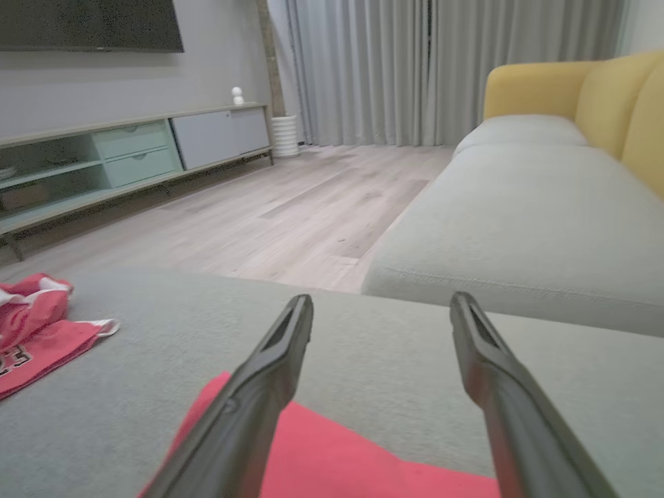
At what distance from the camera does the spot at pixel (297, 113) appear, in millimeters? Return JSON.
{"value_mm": 3844}
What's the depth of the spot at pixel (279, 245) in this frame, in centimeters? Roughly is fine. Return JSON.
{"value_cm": 150}
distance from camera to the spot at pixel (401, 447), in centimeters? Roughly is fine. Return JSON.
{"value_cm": 20}
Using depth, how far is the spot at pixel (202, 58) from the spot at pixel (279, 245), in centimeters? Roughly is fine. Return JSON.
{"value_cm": 205}
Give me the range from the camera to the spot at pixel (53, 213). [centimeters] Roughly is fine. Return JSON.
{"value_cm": 173}
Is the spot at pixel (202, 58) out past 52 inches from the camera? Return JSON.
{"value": true}
